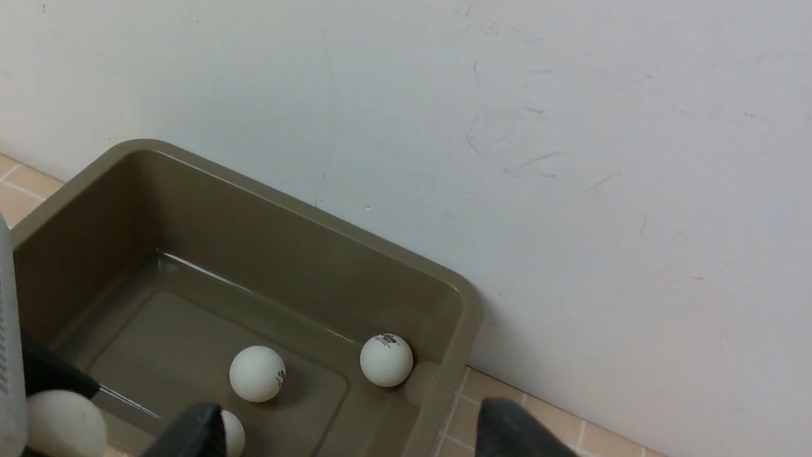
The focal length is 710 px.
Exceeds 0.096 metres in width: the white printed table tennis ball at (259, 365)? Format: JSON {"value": false}
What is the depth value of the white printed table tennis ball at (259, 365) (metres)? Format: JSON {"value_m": 0.502}
